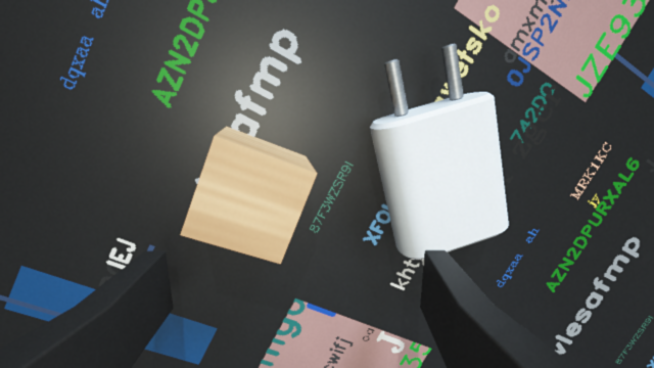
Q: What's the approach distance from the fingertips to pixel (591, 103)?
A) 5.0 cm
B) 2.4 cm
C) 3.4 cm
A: C)
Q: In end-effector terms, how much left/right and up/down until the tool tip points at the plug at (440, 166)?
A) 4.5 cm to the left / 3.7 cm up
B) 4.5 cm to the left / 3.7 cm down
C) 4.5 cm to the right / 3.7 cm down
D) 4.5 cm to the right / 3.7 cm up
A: D)
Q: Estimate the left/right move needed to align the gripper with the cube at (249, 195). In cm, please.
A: 1.0 cm to the left
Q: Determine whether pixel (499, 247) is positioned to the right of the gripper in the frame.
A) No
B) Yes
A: B)
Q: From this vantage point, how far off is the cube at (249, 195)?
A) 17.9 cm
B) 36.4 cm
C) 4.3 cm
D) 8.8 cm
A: D)
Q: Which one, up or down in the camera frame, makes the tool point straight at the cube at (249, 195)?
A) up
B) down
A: A)
